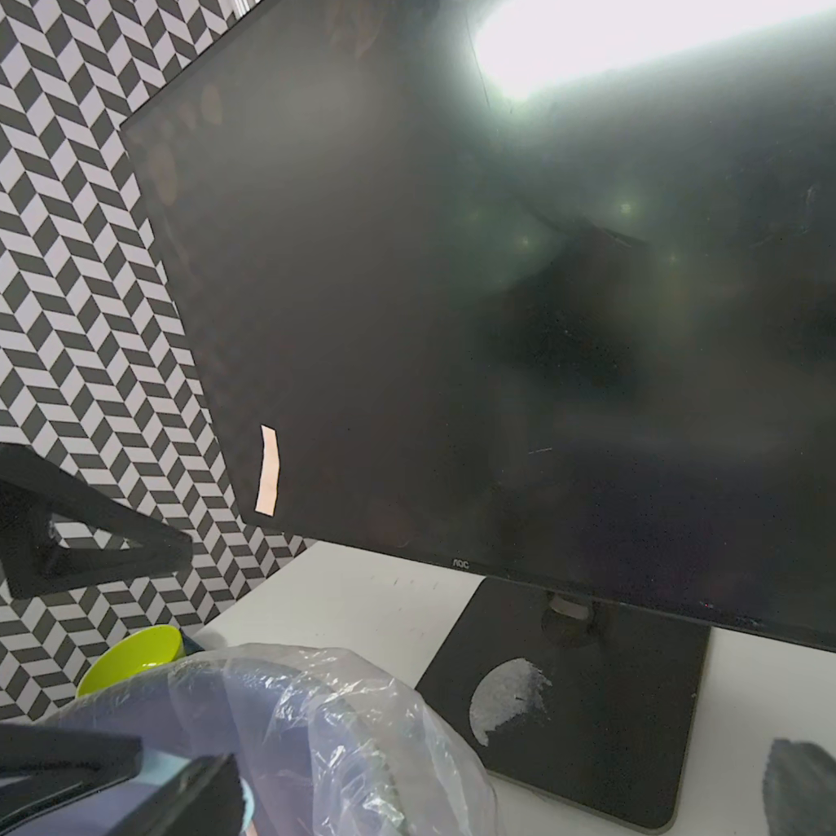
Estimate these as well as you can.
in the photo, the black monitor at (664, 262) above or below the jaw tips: Above
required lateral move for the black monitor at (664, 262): Right
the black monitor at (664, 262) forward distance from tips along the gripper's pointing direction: 18.6 cm
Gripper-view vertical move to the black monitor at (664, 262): Up
